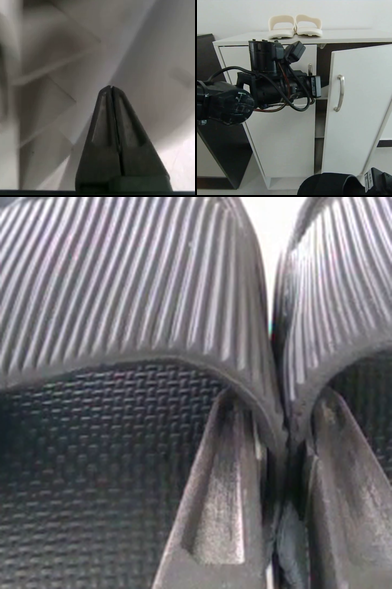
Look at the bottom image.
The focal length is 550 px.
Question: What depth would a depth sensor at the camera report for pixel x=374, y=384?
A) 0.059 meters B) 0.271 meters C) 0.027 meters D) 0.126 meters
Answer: D

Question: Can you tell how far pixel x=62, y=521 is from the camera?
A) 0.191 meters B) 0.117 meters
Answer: B

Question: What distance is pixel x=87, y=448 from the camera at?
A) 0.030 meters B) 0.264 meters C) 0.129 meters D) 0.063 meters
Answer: C

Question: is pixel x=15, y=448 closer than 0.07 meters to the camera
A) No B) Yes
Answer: A

